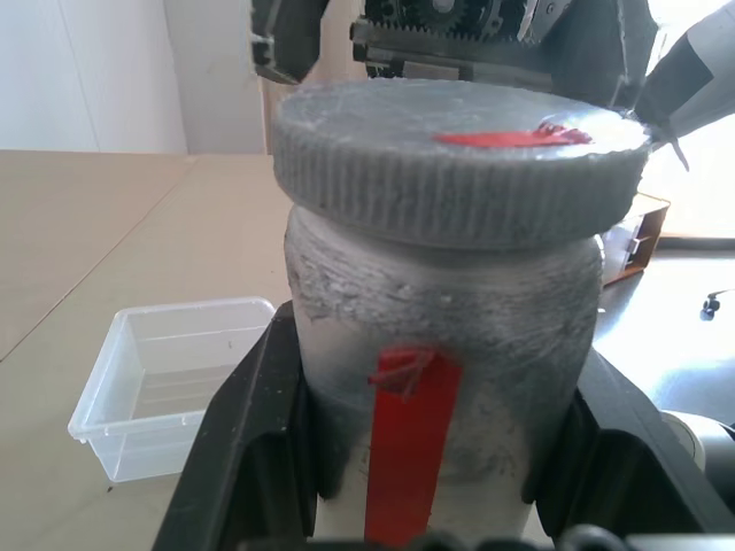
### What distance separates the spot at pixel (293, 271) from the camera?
61mm

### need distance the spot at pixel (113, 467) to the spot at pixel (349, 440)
208mm

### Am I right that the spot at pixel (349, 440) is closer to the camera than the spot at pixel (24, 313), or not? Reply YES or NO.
YES

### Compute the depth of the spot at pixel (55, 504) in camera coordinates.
214mm

